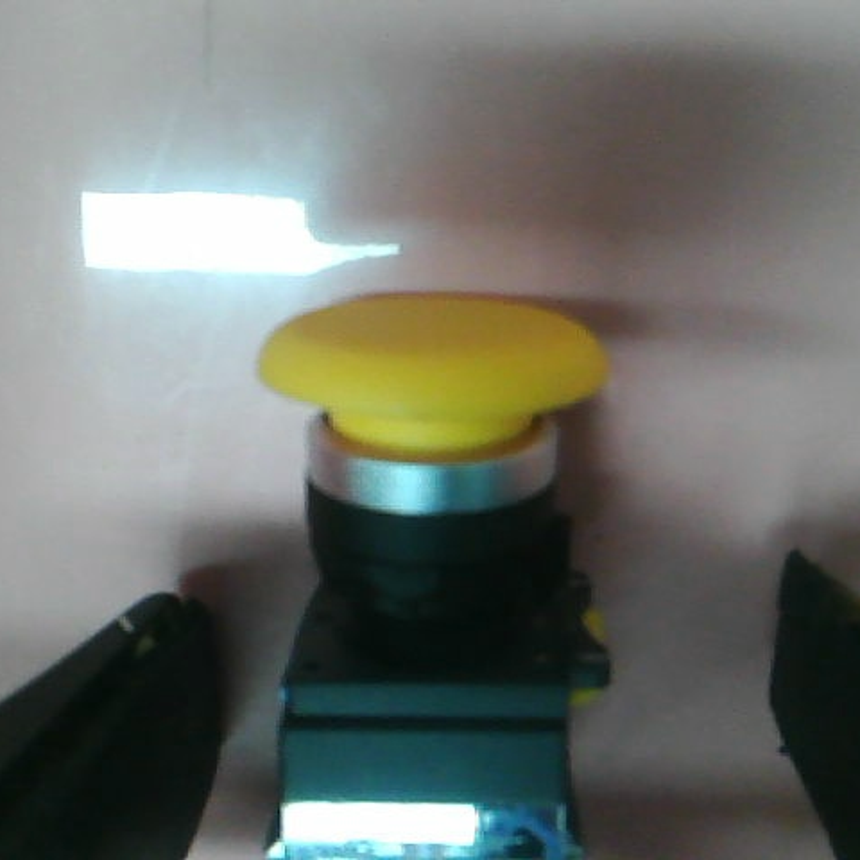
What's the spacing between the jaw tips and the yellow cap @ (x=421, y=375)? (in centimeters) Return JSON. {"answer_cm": 4.7}
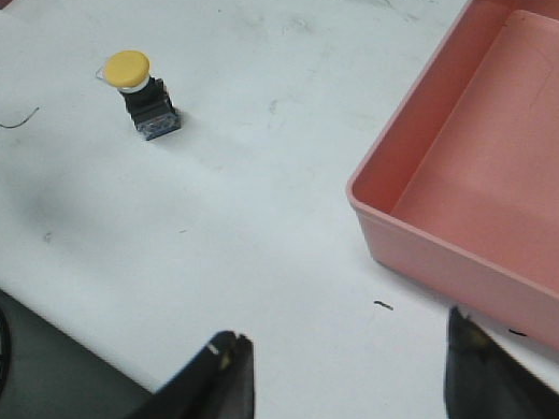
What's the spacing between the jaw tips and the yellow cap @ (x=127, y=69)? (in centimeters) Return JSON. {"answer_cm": 38.7}
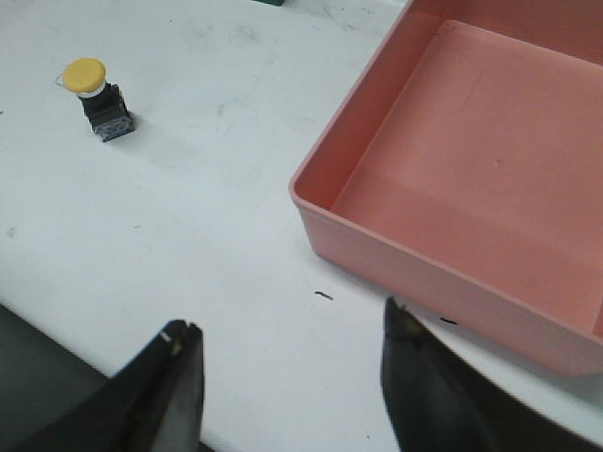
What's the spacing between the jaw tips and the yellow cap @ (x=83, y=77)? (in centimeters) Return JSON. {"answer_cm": 38.6}
